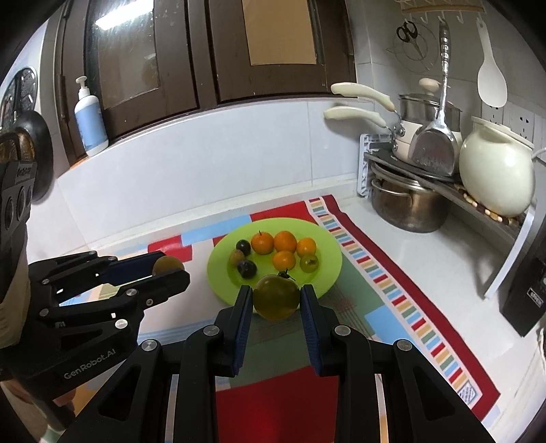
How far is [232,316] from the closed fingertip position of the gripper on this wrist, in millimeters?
47

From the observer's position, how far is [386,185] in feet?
1.225

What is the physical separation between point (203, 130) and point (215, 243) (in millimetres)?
228

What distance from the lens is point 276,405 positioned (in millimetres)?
171

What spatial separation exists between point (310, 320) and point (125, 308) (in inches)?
3.65

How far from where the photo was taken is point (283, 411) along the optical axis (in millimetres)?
165

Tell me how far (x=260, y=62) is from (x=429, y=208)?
0.476 meters

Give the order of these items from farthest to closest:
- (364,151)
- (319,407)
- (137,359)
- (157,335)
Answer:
(364,151)
(157,335)
(319,407)
(137,359)

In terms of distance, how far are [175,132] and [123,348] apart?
0.382 m

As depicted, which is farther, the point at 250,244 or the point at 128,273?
the point at 250,244

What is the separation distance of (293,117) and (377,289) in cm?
36.0

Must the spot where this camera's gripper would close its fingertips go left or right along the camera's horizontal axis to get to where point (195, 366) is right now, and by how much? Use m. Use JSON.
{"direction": "left", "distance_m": 0.027}

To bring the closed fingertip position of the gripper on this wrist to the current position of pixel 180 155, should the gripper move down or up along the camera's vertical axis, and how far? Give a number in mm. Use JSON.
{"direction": "up", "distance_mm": 191}

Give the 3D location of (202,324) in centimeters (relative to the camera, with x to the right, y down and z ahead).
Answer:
(-10.5, 12.9, 26.6)

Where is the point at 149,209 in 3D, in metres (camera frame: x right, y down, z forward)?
(-0.274, -0.054, 0.396)

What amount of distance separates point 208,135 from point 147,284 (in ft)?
1.099

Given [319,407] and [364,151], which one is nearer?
[319,407]

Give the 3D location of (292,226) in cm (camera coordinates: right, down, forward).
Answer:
(3.2, -1.5, 40.9)

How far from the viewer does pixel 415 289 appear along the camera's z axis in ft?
0.878

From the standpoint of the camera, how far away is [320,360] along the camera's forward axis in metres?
0.064

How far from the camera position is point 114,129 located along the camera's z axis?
1.061 ft

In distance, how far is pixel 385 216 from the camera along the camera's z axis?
412 millimetres

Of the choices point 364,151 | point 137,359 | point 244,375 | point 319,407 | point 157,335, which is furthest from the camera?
point 364,151

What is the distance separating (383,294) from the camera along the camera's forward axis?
0.897 ft

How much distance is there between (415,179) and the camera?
0.317 m

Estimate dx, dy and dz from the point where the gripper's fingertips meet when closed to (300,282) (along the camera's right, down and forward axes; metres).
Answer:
(0.035, 0.036, 0.179)
